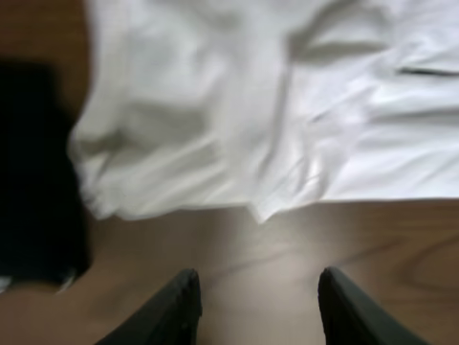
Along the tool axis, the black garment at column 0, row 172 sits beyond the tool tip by 4.9 inches.
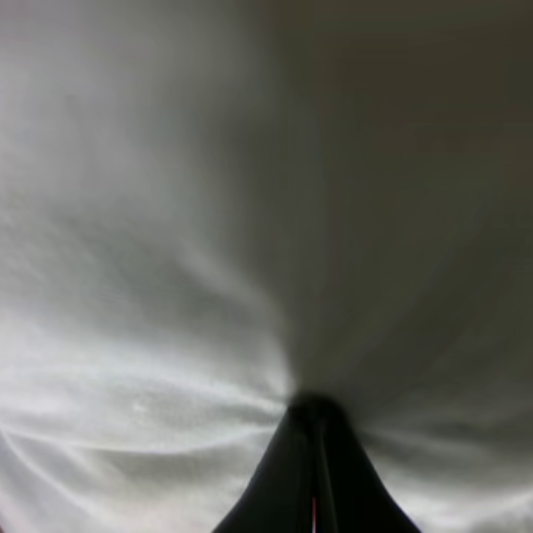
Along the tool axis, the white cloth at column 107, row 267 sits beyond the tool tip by 0.8 inches.
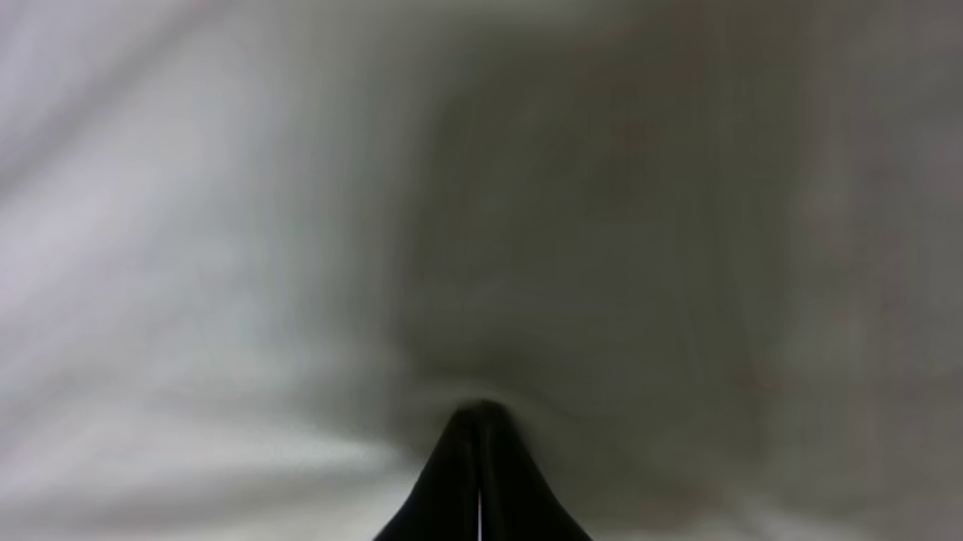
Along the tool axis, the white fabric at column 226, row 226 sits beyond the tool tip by 1.1 inches.
